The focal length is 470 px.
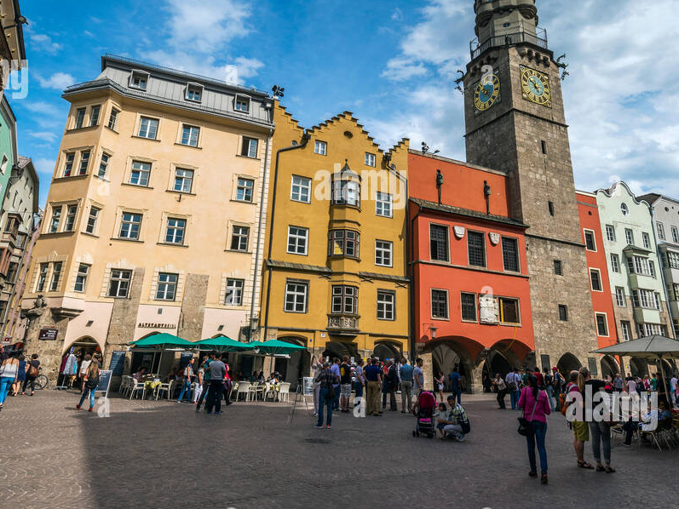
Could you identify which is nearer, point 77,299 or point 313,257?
point 77,299

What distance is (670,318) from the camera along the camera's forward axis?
43.0 meters

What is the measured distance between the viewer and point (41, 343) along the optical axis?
24.4m

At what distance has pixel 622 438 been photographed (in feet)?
46.7

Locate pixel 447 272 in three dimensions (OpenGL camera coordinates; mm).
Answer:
(7237, -1119, -31285)

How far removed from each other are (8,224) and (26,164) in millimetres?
5925

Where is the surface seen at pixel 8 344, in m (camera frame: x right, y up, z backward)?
(-15.35, -4.09, -23.21)

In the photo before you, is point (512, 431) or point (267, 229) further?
point (267, 229)

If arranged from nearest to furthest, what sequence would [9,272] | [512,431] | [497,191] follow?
[512,431], [497,191], [9,272]

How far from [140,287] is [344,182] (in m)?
13.6

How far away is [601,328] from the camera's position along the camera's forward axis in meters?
37.0

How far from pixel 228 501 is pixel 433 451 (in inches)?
235

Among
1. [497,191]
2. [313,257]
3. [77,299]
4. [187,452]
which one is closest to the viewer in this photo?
[187,452]

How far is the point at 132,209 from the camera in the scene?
2751 cm

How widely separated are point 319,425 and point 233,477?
21.9 ft

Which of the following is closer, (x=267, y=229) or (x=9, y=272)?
(x=267, y=229)

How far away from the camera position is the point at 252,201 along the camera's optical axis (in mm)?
29936

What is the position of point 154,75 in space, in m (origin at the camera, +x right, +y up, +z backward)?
(-11.86, 11.67, -30.56)

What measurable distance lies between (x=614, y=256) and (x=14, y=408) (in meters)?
43.4

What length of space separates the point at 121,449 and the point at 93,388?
7.97 m

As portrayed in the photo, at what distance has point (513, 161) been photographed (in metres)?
36.4

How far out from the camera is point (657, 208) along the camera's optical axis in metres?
46.3

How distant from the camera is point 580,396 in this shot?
965cm
